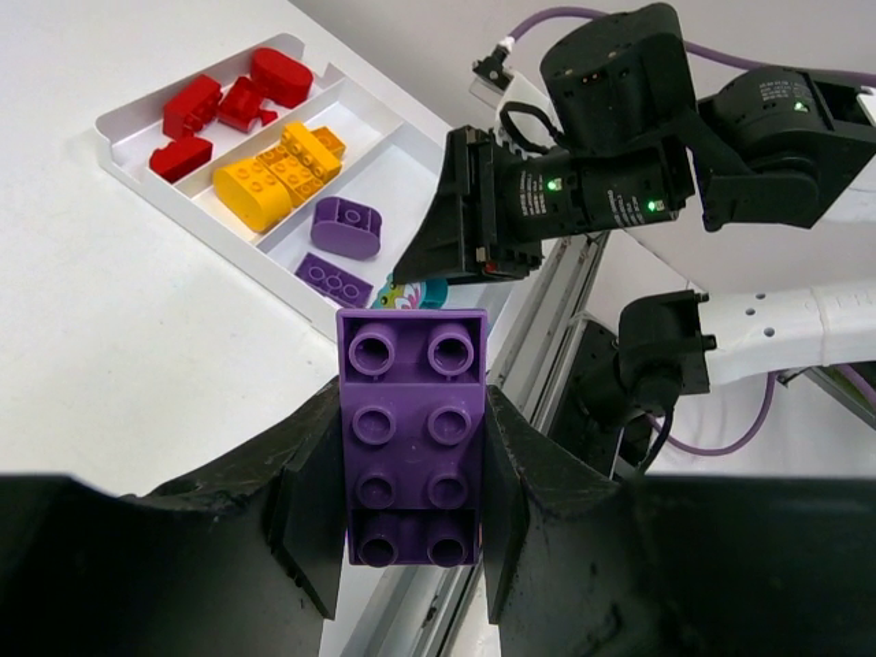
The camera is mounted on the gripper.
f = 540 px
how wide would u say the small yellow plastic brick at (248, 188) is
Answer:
About 2.4 in.
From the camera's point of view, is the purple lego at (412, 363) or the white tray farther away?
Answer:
The white tray.
